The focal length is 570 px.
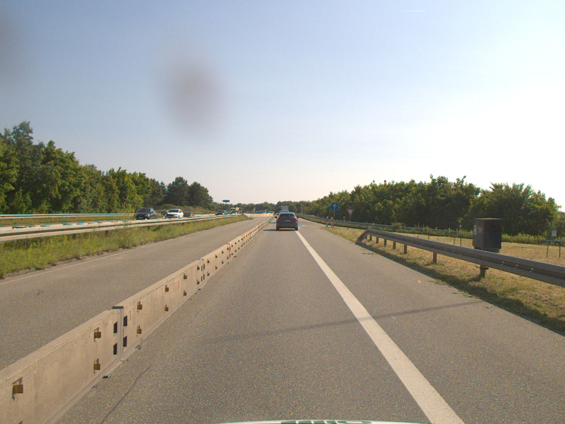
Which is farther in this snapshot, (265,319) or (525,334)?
(265,319)

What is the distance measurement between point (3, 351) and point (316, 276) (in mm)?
8277

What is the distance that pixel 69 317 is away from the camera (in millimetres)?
8187

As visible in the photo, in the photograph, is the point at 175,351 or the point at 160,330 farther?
the point at 160,330

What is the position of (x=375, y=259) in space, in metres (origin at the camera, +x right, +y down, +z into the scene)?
(3.07, 1.49, 18.77)

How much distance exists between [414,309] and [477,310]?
100 centimetres

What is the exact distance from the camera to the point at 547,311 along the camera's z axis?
343 inches

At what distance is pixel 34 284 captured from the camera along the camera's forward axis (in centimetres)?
1186

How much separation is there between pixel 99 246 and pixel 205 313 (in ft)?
43.8

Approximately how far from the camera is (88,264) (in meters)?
16.6

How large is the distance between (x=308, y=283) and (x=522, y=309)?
15.0 ft

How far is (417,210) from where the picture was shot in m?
66.1

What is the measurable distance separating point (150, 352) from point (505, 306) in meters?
6.09

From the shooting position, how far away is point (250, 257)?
18.9 metres

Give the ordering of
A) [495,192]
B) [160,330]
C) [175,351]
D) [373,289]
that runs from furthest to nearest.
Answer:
[495,192] > [373,289] > [160,330] > [175,351]

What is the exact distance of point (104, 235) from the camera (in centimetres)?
2640

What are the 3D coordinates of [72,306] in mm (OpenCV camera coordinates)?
(-3301, 1419, 9051)

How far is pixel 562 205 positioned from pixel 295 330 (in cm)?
5509

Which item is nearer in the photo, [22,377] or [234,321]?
[22,377]

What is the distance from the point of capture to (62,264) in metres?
16.2

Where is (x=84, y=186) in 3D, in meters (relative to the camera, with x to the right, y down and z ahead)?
(-25.32, -3.07, 73.76)

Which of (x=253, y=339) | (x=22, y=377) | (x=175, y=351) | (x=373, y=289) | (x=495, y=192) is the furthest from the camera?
(x=495, y=192)

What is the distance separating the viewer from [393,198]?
76971 millimetres
